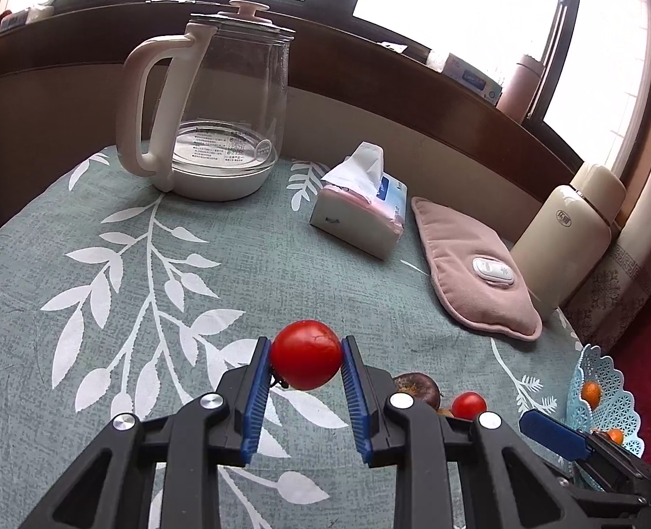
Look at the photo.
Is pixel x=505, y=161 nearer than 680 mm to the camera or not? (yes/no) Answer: yes
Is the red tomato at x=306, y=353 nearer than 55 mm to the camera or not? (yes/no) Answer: no
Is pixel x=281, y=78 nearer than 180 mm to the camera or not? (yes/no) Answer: no
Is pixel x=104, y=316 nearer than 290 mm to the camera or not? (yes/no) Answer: yes
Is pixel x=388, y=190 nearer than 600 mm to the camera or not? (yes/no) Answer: yes
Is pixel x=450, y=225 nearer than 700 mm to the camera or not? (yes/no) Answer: yes
